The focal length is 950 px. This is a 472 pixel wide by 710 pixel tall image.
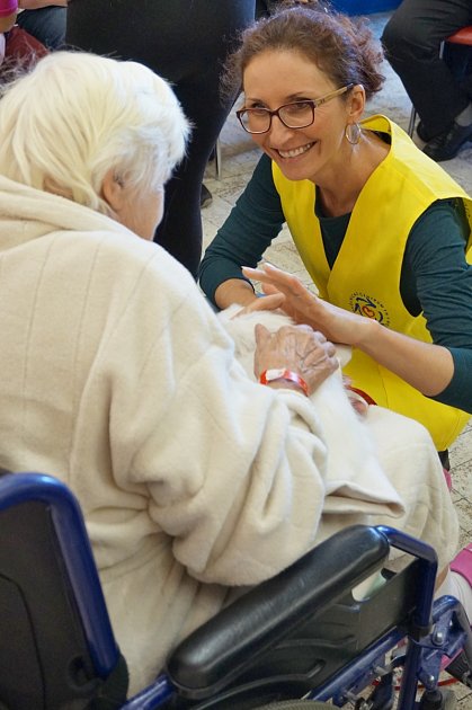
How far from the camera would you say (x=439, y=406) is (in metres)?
1.93

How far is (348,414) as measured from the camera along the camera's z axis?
58.9 inches

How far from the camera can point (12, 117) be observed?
1.17 metres

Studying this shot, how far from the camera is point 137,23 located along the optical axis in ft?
7.09

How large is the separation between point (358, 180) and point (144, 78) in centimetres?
74

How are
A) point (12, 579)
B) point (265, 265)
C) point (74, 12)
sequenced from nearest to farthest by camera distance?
1. point (12, 579)
2. point (265, 265)
3. point (74, 12)

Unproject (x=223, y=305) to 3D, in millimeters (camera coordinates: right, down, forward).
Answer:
(-26, -105, 2025)

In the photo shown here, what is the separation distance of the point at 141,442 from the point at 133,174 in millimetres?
370

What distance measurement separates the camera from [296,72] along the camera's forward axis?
175cm

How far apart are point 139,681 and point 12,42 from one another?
2703mm

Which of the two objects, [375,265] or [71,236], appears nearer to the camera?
[71,236]

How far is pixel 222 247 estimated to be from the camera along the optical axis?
217 cm

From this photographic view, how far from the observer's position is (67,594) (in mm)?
1020

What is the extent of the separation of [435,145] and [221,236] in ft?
7.71

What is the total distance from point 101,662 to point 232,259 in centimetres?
123

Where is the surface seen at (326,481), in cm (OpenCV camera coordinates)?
(12, 17, 131)

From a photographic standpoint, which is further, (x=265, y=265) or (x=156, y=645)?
(x=265, y=265)

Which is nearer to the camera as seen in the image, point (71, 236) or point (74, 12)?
point (71, 236)

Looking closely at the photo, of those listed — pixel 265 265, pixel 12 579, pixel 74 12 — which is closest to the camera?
pixel 12 579

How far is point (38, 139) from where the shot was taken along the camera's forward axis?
3.76 ft

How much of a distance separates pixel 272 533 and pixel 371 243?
35.0 inches

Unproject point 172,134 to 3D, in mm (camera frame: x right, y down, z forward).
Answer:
(-84, -294, 1267)

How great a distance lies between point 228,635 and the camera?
3.54 ft
